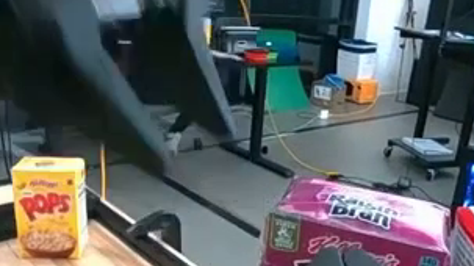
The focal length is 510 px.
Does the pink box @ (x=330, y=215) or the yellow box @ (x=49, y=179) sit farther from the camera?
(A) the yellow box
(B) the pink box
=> (A)
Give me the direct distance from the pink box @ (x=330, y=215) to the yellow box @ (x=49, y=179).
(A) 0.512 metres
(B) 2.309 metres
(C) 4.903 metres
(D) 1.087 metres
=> (A)
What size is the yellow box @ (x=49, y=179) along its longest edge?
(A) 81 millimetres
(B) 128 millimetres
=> (B)
